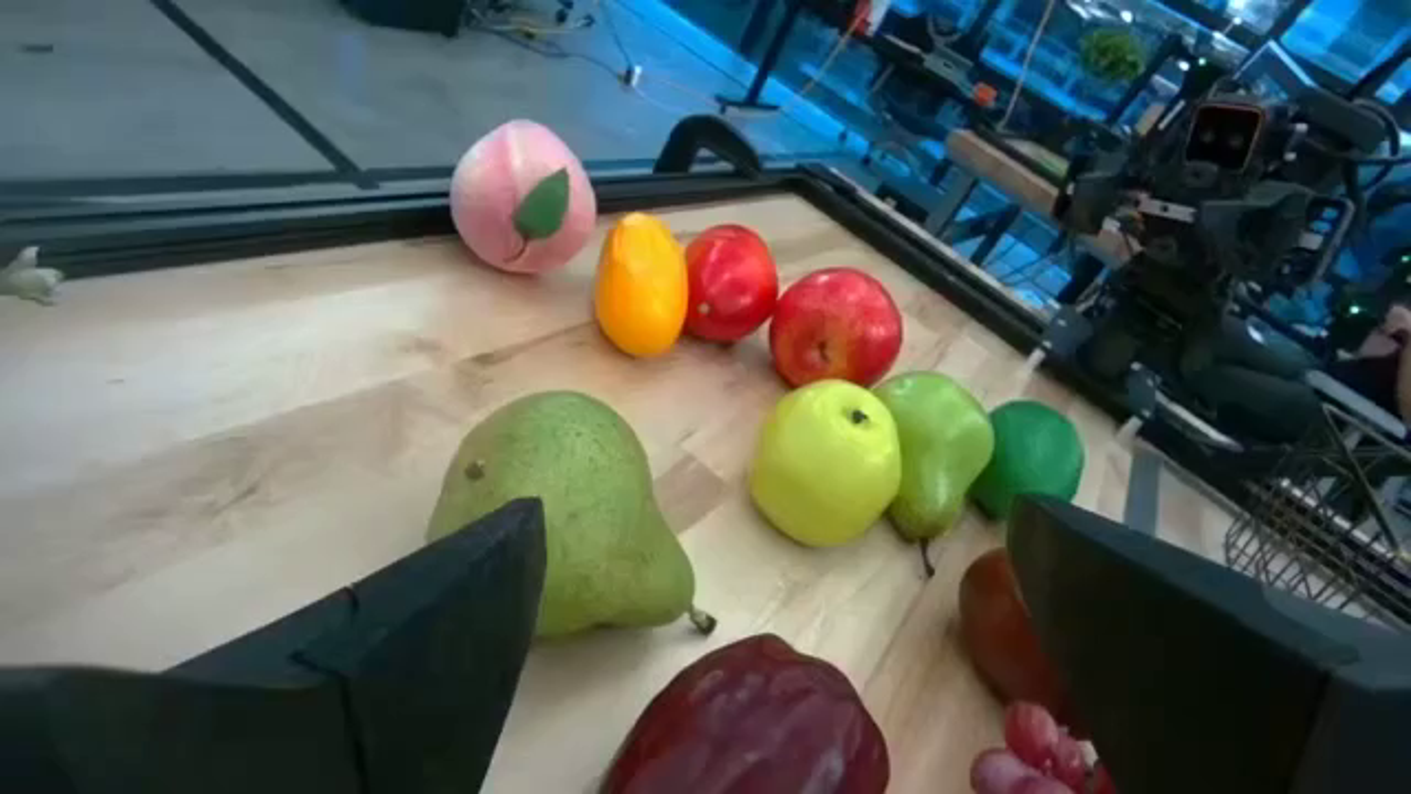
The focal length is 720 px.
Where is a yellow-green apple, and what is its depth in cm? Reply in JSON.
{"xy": [825, 475], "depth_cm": 31.5}
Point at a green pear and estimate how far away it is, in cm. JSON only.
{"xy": [938, 411], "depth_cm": 37.9}
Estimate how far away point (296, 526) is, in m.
0.24
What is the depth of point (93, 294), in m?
0.27
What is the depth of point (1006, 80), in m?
3.99
